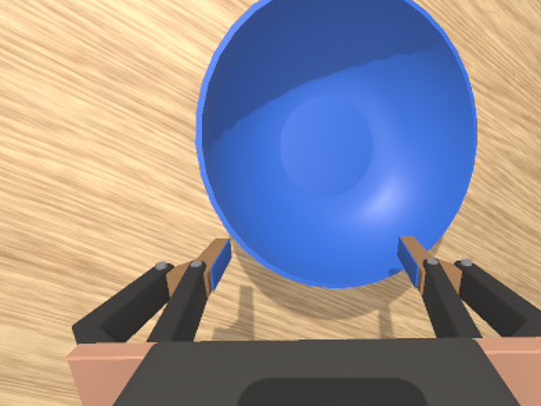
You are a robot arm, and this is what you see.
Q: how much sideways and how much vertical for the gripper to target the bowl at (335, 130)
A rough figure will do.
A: 0.02 metres to the right, then 0.05 metres up
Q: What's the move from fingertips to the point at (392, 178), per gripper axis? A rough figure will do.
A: 0.06 metres to the right, then 0.02 metres up, then 0.08 metres forward
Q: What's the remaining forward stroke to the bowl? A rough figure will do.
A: 0.08 metres
